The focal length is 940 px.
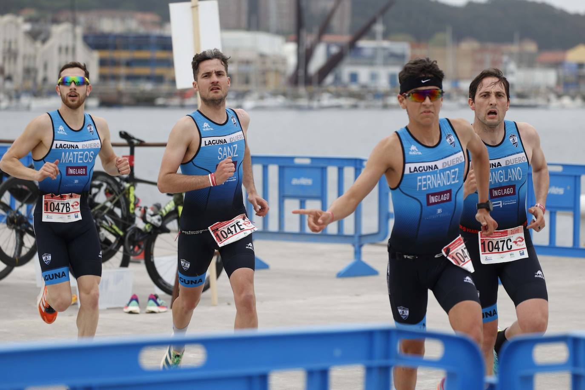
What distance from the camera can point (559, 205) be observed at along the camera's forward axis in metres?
10.9

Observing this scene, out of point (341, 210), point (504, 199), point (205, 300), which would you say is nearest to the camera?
point (341, 210)

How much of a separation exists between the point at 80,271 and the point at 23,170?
2.65 feet

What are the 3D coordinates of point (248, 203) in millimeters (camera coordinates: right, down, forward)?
(-565, 111, 11953)

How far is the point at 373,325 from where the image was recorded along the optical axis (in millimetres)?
3141

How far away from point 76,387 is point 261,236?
8594 millimetres

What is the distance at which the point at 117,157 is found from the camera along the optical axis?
22.4ft

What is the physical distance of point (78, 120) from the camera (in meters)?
6.50

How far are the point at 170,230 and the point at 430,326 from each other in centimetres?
292

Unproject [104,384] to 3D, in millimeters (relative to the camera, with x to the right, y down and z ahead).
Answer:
(-568, 572, 2836)

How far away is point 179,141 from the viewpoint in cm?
587

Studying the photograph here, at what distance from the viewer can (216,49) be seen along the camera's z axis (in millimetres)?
6344

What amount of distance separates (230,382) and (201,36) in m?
6.17

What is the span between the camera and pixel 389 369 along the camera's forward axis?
319 cm

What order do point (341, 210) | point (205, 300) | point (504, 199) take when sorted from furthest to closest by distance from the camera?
1. point (205, 300)
2. point (504, 199)
3. point (341, 210)

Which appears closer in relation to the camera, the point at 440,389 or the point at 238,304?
the point at 440,389

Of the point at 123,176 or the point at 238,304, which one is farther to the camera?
the point at 123,176

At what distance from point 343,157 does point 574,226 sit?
9.13 feet

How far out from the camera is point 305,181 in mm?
11500

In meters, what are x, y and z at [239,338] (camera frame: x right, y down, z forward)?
(-0.17, 0.45, 2.95)

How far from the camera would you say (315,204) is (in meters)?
21.3

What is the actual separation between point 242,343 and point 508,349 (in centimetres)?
87

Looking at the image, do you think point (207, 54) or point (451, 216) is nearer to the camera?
point (451, 216)
